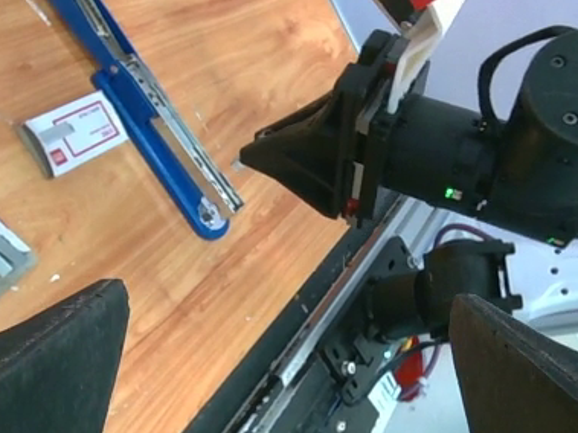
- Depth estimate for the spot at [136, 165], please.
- About 43.9 cm
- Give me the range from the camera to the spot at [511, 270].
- About 49.9 cm
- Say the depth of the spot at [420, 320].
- About 55.4 cm
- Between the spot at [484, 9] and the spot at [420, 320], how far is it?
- About 40.2 cm
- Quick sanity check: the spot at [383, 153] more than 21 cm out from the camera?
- Yep
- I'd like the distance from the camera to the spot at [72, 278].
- About 37.9 cm
